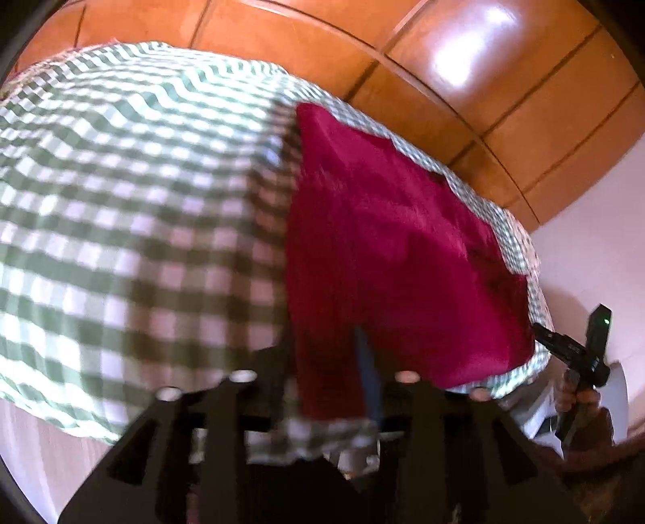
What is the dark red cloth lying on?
It is lying on the green-and-white checked cloth.
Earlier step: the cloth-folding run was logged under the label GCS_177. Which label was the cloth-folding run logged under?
GCS_177
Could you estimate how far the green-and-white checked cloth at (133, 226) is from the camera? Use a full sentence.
From where the picture was taken, the green-and-white checked cloth at (133, 226) is about 0.122 metres away.
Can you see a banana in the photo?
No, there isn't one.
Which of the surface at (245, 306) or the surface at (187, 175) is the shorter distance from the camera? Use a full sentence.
Of the surface at (245, 306) and the surface at (187, 175), the lower depth value goes to the surface at (245, 306).
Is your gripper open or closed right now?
Your gripper looks open, with its two jaws apart.
